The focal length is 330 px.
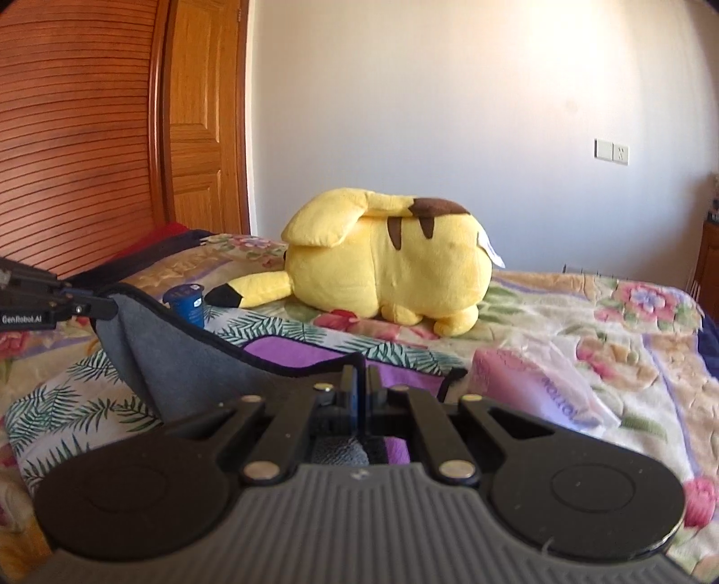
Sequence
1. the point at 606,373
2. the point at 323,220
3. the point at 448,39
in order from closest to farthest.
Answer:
the point at 606,373 < the point at 323,220 < the point at 448,39

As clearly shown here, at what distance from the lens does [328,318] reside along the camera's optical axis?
562 millimetres

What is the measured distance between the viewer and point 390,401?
9.5cm

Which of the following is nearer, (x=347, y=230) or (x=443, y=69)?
(x=347, y=230)

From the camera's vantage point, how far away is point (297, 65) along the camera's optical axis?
144.6cm

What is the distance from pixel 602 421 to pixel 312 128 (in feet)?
5.635

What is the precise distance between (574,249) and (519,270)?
286 millimetres

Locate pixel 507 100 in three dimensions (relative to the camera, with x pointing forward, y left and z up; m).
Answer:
(1.150, -0.628, 0.830)

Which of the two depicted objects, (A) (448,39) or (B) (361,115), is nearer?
(A) (448,39)

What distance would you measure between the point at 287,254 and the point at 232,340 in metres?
0.209

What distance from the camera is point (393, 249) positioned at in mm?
544

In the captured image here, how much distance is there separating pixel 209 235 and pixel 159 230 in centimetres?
17.6

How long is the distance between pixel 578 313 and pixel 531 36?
126.6 cm

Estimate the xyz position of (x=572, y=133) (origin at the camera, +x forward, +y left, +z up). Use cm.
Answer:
(107.9, -89.7, 68.0)

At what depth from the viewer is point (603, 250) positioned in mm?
1189

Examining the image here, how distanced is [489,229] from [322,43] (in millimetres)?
1264

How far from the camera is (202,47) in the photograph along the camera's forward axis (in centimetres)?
122.6

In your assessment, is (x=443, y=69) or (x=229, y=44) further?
(x=229, y=44)

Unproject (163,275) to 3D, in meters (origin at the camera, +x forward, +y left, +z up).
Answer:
(0.675, 0.456, 0.044)

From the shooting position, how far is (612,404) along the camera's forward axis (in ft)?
1.082

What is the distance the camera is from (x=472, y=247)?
49.4 centimetres

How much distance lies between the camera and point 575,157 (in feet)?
3.654

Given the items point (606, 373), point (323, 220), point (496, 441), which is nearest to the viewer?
point (496, 441)
